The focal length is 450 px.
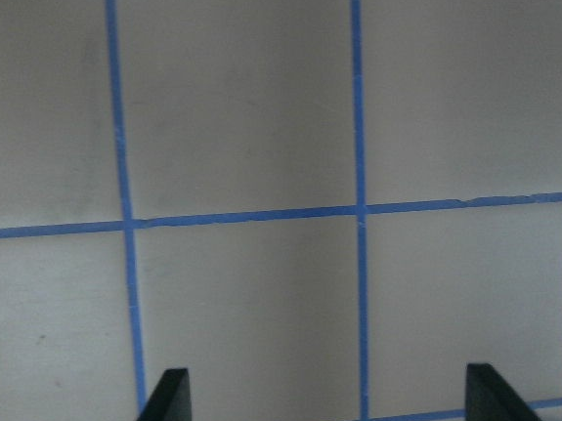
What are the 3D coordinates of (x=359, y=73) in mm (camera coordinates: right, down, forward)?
(79, -139, 460)

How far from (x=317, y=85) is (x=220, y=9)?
119 mm

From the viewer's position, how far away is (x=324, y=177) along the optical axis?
46.9cm

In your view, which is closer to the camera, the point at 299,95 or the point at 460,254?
the point at 299,95

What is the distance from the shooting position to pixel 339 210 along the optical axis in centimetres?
47.4

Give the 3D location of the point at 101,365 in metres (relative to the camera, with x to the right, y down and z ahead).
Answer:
(-0.187, 0.162, 0.475)

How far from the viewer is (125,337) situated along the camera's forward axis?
47.4cm

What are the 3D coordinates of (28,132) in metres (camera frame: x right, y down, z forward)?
(-0.244, -0.076, 0.445)

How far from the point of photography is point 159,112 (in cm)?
45.2

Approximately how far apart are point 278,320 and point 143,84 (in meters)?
0.276

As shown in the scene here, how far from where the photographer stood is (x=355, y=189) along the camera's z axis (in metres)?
0.473

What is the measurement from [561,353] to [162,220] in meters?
0.469

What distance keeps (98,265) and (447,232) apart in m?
0.365

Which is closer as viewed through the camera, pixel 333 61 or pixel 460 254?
pixel 333 61

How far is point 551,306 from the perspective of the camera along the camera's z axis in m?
0.503

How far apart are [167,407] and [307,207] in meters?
0.360

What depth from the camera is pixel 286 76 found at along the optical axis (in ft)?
1.495

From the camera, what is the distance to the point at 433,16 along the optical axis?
18.06 inches

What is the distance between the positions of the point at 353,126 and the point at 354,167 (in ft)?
0.138

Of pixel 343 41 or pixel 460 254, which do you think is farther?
pixel 460 254

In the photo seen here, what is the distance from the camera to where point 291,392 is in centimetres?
49.3
